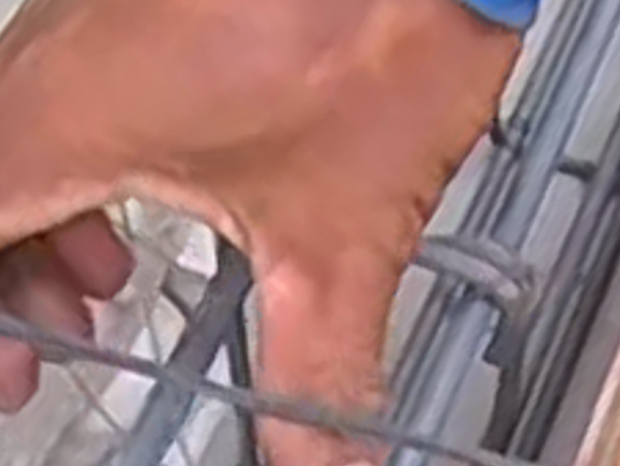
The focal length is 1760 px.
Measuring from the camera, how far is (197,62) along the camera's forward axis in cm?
30.5

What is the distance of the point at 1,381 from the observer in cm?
36.0

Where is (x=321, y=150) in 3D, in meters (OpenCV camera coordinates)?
(0.002, -0.014, 0.307)

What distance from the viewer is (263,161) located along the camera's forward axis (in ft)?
1.017

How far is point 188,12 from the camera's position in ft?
0.998

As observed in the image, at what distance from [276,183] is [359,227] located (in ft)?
0.054

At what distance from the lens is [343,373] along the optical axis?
317 millimetres

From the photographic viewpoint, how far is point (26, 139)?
1.037 ft

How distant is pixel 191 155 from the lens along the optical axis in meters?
0.311

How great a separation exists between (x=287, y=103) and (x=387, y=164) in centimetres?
2.1

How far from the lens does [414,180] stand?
1.023ft

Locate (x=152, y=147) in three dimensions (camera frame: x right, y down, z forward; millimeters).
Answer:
(-27, -15, 312)

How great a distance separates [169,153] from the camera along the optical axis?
312mm

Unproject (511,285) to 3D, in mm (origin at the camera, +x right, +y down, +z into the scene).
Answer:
(43, 11, 377)
